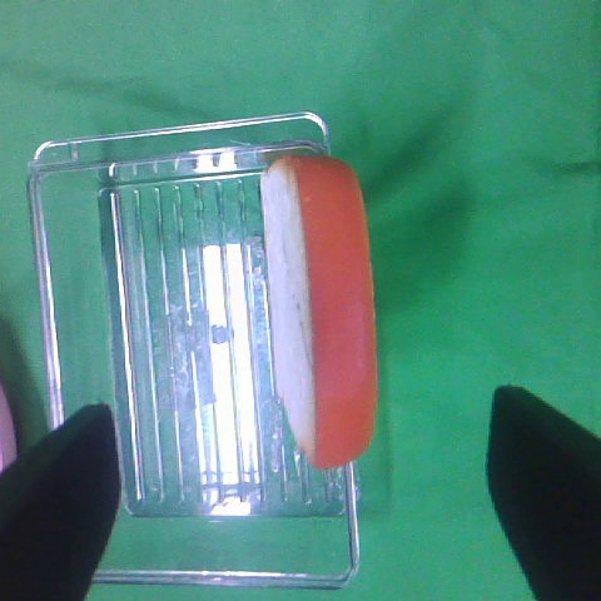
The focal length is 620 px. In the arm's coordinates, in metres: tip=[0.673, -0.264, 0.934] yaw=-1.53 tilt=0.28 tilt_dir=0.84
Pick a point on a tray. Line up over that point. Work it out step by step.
Tray: pixel (148, 226)
Going straight down, the gripper lands at: (332, 345)
Gap right in the picture ≈ -0.112 m
Gap up in the picture ≈ 0.022 m
Picture right, in the arm's axes = (cos(yaw), sin(yaw)) = (cos(-1.53), sin(-1.53)) = (0.041, -0.999)
Picture up, in the arm's axes = (-sin(yaw), cos(yaw)) = (0.999, 0.041)
Move = gap right × picture right + gap up × picture up = -0.112 × (0.041, -0.999) + 0.022 × (0.999, 0.041) = (0.017, 0.113) m
Target = tip + move = (0.673, -0.264) + (0.017, 0.113) = (0.690, -0.151) m
Distance to move = √(0.017² + 0.113²) = 0.114 m
Lined up before moving (within 0.02 m)? 0.114 ≥ 0.02, so no
